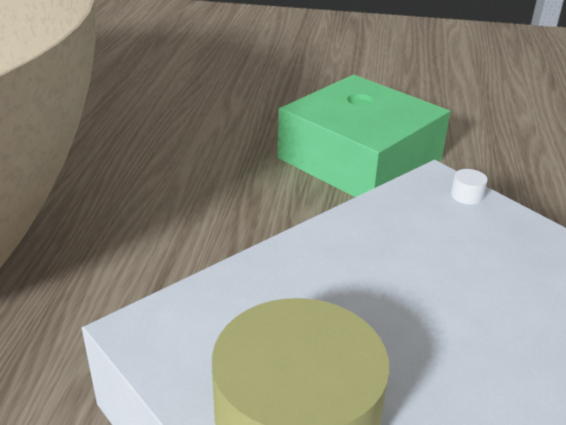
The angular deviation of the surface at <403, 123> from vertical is 90 degrees.
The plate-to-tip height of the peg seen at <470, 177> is 1.0 cm.
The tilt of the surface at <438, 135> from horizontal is 90 degrees.
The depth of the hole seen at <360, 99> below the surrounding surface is 0.3 cm.
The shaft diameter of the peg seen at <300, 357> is 5.2 cm.
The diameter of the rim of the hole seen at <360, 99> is 1.6 cm.
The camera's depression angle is 35 degrees.
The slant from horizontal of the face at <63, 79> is 84 degrees.
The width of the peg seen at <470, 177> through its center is 1.5 cm.
